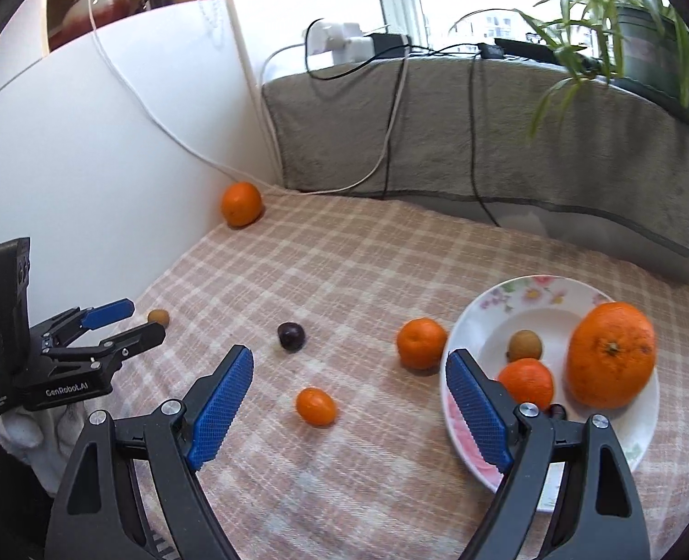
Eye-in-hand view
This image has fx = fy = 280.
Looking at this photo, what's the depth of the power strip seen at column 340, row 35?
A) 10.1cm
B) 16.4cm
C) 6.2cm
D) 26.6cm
D

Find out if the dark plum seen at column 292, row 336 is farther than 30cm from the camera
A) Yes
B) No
B

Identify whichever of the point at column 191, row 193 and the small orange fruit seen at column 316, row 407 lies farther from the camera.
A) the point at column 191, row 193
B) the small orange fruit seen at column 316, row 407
A

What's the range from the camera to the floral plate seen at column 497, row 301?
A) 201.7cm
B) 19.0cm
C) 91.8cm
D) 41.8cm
B

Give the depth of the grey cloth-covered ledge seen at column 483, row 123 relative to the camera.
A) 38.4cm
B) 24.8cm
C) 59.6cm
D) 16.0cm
B

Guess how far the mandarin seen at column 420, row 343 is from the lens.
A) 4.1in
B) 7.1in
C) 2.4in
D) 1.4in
B

